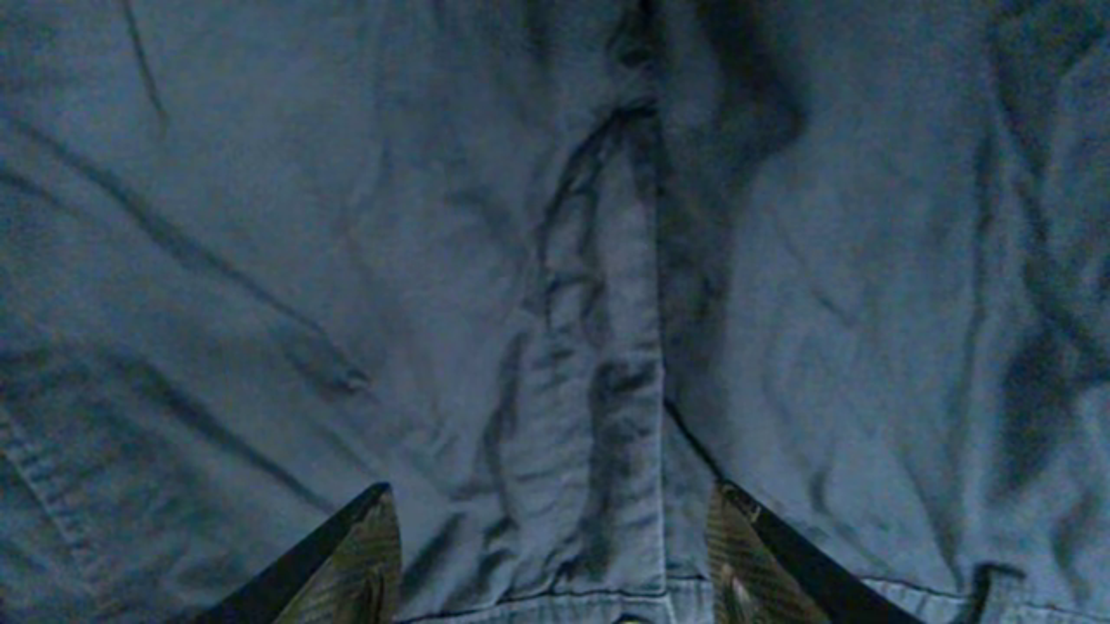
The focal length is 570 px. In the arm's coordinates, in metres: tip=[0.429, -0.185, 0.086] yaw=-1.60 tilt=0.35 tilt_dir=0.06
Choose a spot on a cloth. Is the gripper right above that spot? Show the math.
Cloth: at (418, 233)
Where the gripper would land: (565, 382)
Gap right in the image ≈ -0.048 m
Gap up in the image ≈ 0.049 m
Image right, in the arm's axes = (cos(yaw), sin(yaw)) = (cos(-1.60), sin(-1.60)) = (-0.029, -1.000)
Image up, in the arm's axes = (-sin(yaw), cos(yaw)) = (1.000, -0.029)
Move = gap right × image right + gap up × image up = -0.048 × (-0.029, -1.000) + 0.049 × (1.000, -0.029) = (0.050, 0.047) m
New position = tip + move = (0.429, -0.185) + (0.050, 0.047) = (0.479, -0.138) m
Length of the move = √(0.050² + 0.047²) = 0.069 m
Lined up (within 0.02 m)? 0.069 ≥ 0.02, so no
